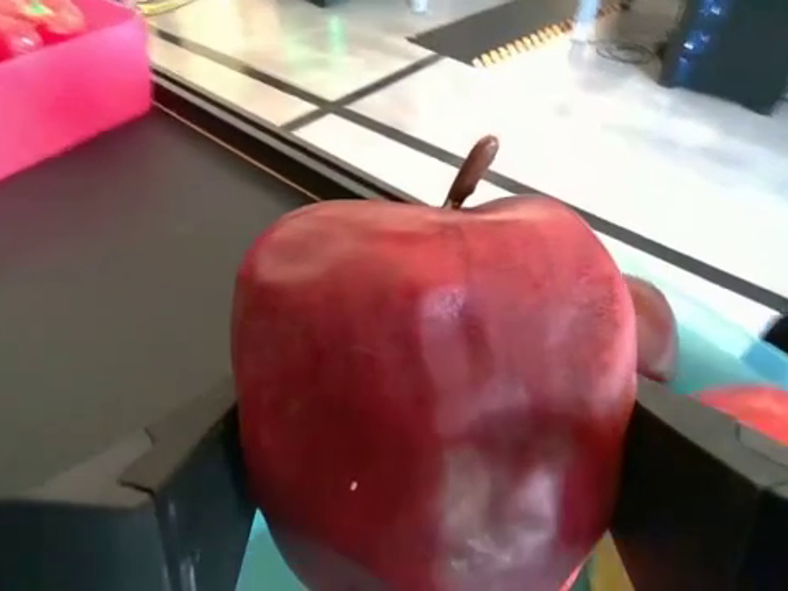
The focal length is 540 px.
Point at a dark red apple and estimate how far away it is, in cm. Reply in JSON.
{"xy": [434, 386], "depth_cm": 7.0}
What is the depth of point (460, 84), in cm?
236.8
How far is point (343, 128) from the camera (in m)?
2.097
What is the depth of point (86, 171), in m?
0.361
